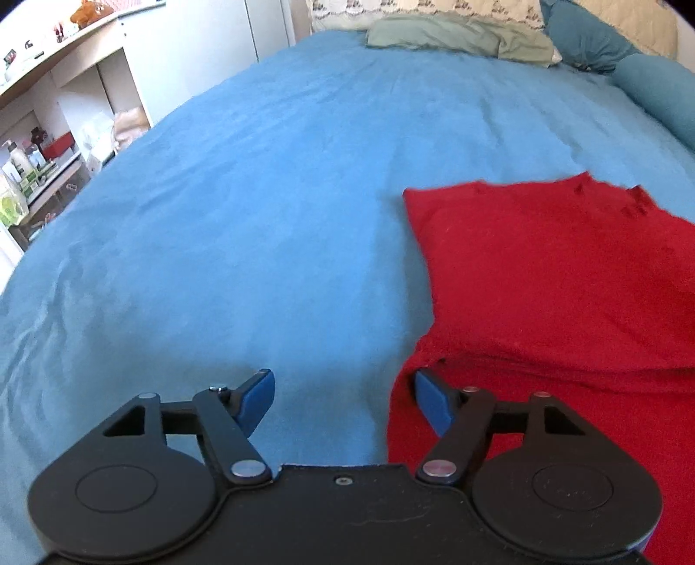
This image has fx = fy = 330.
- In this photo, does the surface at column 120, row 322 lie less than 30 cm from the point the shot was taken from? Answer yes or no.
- yes
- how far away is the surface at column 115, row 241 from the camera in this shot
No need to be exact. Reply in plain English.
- The camera sees the surface at column 115, row 241 at a depth of 0.26 m.
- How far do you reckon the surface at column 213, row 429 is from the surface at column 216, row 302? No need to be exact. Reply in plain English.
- As the crow flies, the surface at column 213, row 429 to the surface at column 216, row 302 is 0.14 m.
